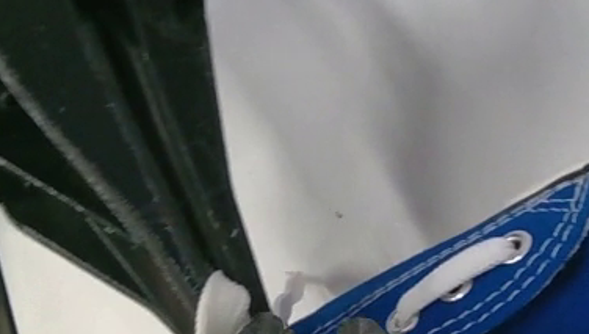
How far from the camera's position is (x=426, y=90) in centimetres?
23.4

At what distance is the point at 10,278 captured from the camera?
444 millimetres

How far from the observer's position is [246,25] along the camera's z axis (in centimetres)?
30.4

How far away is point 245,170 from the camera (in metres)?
0.29

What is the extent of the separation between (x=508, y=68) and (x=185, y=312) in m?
0.13

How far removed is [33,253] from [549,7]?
339mm

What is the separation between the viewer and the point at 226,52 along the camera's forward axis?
31.2cm

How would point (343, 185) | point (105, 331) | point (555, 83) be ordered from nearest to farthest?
point (555, 83) < point (343, 185) < point (105, 331)

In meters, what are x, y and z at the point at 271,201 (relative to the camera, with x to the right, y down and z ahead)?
(-0.009, 0.015, 0.280)

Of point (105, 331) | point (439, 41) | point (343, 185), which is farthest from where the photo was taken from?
point (105, 331)

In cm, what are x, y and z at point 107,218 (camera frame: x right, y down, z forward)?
(-4.2, 1.2, 15.5)

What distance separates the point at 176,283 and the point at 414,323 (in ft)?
0.20

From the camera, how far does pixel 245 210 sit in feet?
0.95

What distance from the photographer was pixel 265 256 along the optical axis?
0.916ft

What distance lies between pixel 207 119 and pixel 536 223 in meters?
0.08

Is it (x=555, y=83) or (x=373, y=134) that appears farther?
(x=373, y=134)

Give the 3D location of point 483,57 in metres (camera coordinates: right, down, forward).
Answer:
(0.061, -0.035, 0.220)

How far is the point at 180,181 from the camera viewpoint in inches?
5.74

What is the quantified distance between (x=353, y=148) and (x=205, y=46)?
0.371ft

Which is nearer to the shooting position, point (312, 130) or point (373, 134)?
point (373, 134)

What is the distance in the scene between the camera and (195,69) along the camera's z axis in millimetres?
147

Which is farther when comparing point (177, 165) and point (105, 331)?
point (105, 331)
